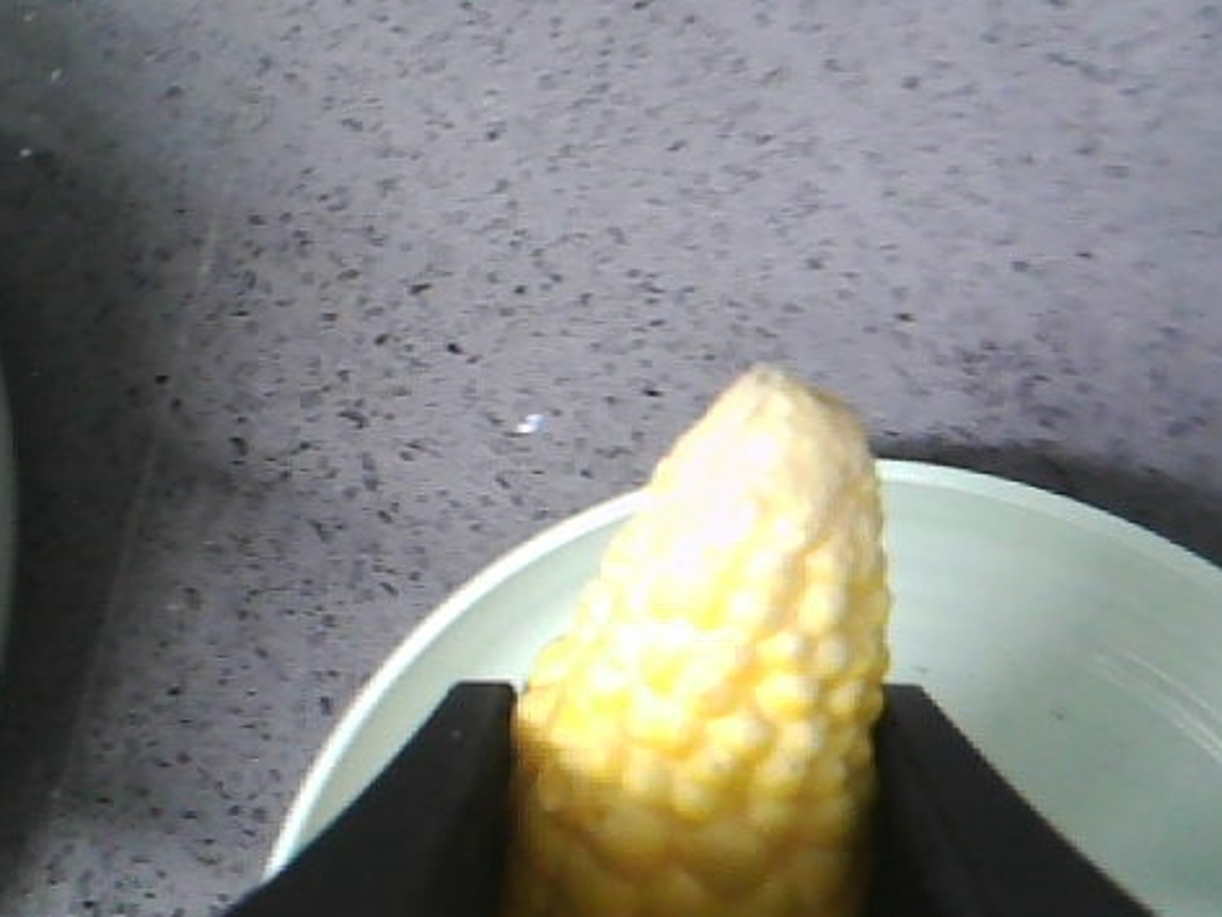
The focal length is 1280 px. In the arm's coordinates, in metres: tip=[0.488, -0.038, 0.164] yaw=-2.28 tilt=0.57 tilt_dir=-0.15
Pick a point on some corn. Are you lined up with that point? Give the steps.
Corn: pixel (689, 796)
Going straight down, the gripper lands at: (693, 779)
Offset right in the picture ≈ 0.007 m
Offset up in the picture ≈ 0.002 m
Picture right, in the arm's axes = (cos(yaw), sin(yaw)) = (cos(-2.28), sin(-2.28)) = (-0.651, -0.759)
Picture up, in the arm's axes = (-sin(yaw), cos(yaw)) = (0.759, -0.651)
Move = offset right · picture right + offset up · picture up = 0.007 · (-0.651, -0.759) + 0.002 · (0.759, -0.651) = (-0.003, -0.007) m
New position = tip + move = (0.488, -0.038) + (-0.003, -0.007) = (0.485, -0.045) m
Distance to move = √((-0.003)² + (-0.007)²) = 0.008 m
Lined up (within 0.02 m)? 0.008 < 0.02, so yes
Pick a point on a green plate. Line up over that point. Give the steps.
Green plate: pixel (1187, 731)
Going straight down, the gripper lands at: (693, 779)
Offset right in the picture ≈ 0.048 m
Offset up in the picture ≈ 0.000 m
Picture right, in the arm's axes = (cos(yaw), sin(yaw)) = (cos(-2.28), sin(-2.28)) = (-0.651, -0.759)
Picture up, in the arm's axes = (-sin(yaw), cos(yaw)) = (0.759, -0.651)
Move = offset right · picture right + offset up · picture up = 0.048 · (-0.651, -0.759) + 0.000 · (0.759, -0.651) = (-0.031, -0.036) m
New position = tip + move = (0.488, -0.038) + (-0.031, -0.036) = (0.457, -0.074) m
Distance to move = √((-0.031)² + (-0.036)²) = 0.048 m
Lined up to begin with (within 0.02 m)? 0.048 ≥ 0.02, so no
